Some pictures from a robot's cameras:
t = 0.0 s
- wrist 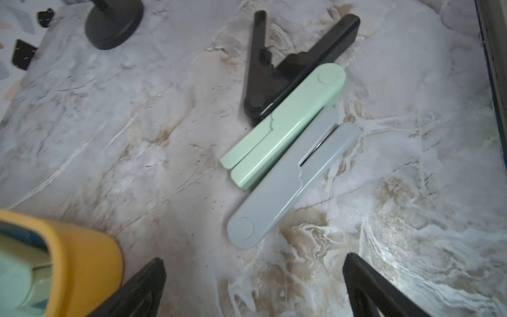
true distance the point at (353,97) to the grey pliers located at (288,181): 11 cm
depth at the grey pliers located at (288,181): 16 cm
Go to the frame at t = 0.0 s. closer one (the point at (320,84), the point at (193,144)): the point at (320,84)
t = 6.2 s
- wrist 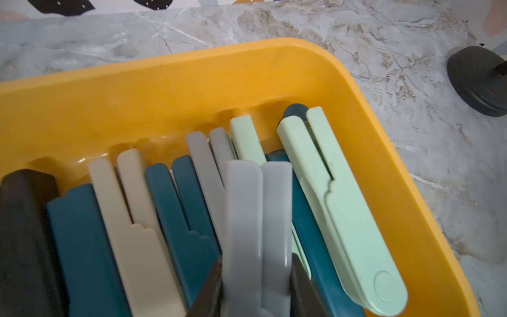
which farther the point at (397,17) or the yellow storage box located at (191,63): the point at (397,17)
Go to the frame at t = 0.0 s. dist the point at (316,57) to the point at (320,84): 3 cm
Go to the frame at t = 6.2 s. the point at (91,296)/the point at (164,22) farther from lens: the point at (164,22)
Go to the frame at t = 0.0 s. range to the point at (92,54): 31 cm
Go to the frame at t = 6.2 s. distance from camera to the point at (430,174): 22 cm
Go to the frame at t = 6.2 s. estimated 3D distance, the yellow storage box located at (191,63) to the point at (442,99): 35 cm
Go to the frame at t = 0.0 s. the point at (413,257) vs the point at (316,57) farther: the point at (316,57)
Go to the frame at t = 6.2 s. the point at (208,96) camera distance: 15 cm
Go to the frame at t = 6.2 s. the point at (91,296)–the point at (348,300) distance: 17 cm
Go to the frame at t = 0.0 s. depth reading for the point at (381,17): 20 cm
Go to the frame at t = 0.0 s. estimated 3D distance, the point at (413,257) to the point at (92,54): 51 cm
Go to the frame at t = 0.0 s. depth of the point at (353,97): 18 cm
